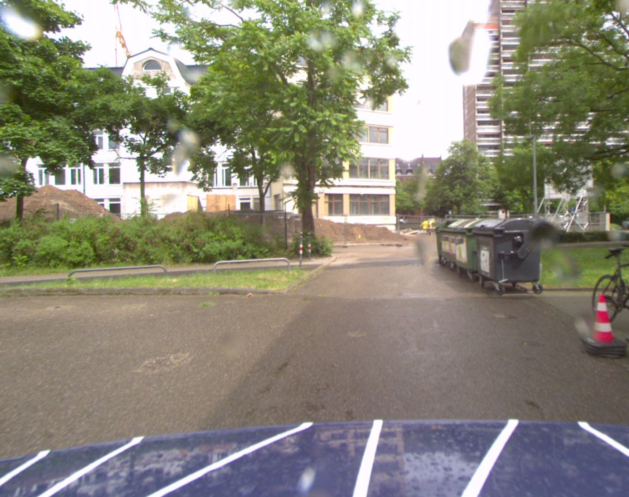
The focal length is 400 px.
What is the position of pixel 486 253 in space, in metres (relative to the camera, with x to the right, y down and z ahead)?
(3.32, 0.11, 7.19)

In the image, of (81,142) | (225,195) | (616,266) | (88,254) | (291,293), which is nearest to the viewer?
(291,293)

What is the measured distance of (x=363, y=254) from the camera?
63.7ft

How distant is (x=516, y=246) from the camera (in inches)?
265

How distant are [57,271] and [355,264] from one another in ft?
30.6

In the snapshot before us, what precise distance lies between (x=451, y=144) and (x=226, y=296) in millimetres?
50993

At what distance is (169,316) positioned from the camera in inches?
291

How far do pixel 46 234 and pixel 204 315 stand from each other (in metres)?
10.3

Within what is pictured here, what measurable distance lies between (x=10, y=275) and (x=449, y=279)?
12795 millimetres

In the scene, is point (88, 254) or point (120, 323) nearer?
point (120, 323)

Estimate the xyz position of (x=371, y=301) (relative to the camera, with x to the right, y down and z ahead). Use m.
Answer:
(1.31, 1.13, 8.51)

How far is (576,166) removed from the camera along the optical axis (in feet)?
53.6

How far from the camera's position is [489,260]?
23.2 feet

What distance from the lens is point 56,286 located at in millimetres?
11672

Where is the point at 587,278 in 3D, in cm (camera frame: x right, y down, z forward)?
(719, 81, 950)

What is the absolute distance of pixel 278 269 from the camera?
13480 millimetres

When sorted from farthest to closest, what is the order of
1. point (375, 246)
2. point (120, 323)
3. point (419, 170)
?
point (419, 170) → point (375, 246) → point (120, 323)

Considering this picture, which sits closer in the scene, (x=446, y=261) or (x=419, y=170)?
(x=446, y=261)

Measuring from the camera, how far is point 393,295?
30.1ft

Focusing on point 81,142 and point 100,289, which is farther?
point 81,142

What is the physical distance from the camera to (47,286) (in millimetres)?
11529

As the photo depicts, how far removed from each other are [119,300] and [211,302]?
6.18ft

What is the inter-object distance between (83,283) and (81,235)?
3.13m
